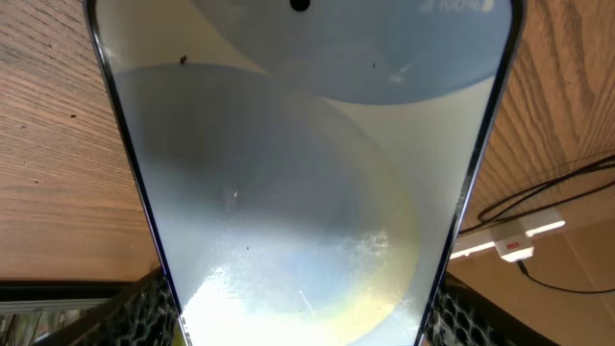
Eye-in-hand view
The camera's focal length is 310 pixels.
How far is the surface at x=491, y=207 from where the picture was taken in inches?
16.3 in

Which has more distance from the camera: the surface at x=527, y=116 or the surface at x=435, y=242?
the surface at x=527, y=116

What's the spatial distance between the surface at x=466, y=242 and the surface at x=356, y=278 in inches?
21.7 in

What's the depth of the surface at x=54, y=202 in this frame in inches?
7.5 in

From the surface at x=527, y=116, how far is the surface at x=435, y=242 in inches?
7.5 in

